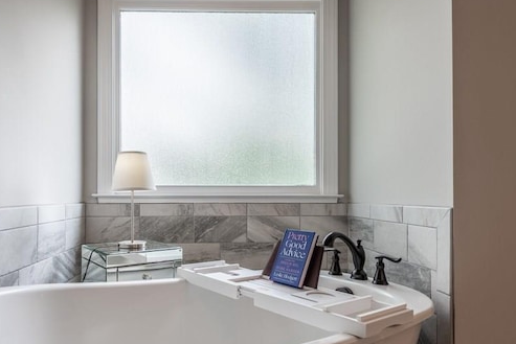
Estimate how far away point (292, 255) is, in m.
1.340
